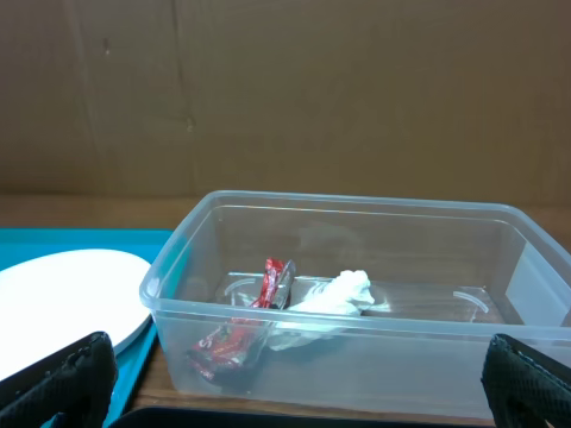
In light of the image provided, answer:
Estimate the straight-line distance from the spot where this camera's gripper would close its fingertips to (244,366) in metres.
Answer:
0.202

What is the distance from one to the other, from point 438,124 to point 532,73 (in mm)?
148

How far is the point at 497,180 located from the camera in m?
0.623

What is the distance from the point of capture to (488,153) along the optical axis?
0.604 m

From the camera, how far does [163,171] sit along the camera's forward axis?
632 mm

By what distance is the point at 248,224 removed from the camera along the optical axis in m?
0.418

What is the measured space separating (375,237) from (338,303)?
0.098 metres

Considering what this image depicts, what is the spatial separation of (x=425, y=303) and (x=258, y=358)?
206mm

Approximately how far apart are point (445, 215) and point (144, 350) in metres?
0.314

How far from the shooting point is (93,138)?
611 mm

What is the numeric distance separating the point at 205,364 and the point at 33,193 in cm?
54.2

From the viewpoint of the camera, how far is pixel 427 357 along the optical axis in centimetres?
25.3

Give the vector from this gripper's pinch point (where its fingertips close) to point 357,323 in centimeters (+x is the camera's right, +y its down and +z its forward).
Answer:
(4.3, 3.5, 14.6)

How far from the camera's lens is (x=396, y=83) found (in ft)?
1.837

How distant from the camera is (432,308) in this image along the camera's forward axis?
1.284 feet

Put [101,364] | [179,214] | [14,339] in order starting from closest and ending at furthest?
[101,364] → [14,339] → [179,214]

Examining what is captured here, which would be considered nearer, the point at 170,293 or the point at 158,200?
the point at 170,293

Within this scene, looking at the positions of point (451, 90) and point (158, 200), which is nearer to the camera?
point (451, 90)

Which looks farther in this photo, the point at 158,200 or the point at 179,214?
the point at 158,200

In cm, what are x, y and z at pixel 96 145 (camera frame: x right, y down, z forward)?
(-29.7, -10.8, 61.6)

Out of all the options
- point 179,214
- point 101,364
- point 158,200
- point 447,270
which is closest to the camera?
point 101,364

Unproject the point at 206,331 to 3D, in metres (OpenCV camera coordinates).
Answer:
(-0.053, 0.079, 0.262)

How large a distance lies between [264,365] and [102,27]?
20.06 inches

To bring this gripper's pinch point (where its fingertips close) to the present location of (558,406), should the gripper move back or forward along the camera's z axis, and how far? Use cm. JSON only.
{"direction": "back", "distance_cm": 2.8}

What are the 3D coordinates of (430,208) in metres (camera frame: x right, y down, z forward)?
(0.151, -0.006, 0.397)

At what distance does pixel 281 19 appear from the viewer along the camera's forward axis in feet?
1.728

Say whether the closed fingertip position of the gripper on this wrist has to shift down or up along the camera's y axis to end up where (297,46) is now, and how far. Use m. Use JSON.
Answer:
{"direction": "up", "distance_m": 0.270}
